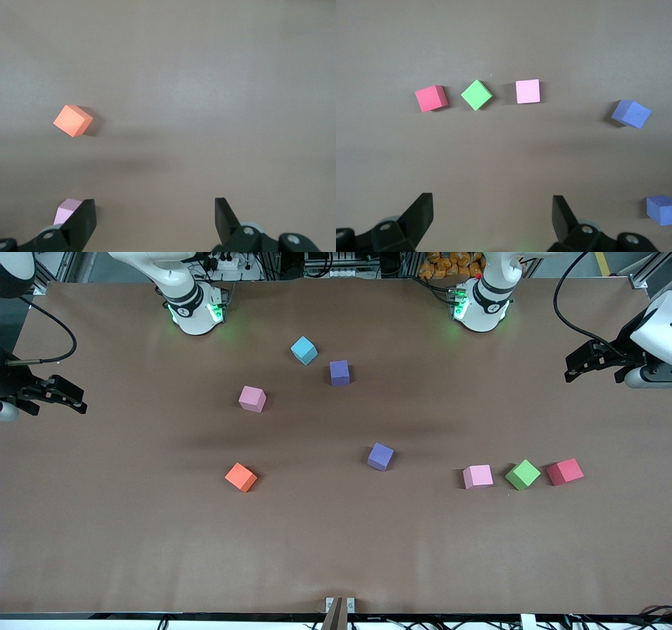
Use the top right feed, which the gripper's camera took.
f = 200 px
Prompt: Fingertips to the green cube near (477, 94), what's the distance, in centimetres? Answer in a sentence.
Response: The green cube near (477, 94) is located 42.7 centimetres from the end effector's fingertips.

